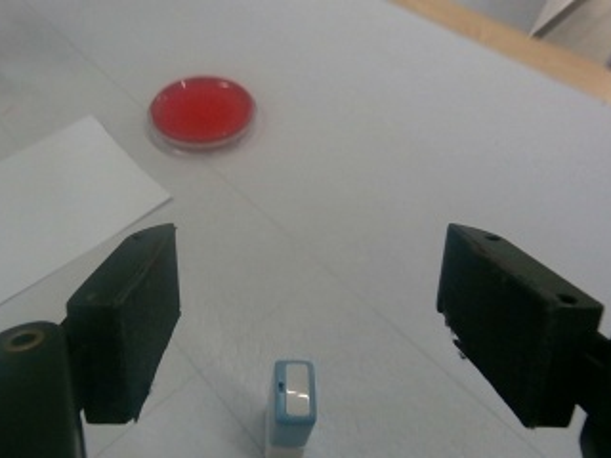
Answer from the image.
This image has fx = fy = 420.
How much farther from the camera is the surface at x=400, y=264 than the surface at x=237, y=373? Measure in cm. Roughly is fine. 5
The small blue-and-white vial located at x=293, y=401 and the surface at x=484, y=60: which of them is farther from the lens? surface at x=484, y=60
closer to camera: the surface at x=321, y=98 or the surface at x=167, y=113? surface at x=167, y=113
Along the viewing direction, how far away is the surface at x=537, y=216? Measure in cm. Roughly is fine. 29
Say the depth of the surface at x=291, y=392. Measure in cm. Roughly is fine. 14
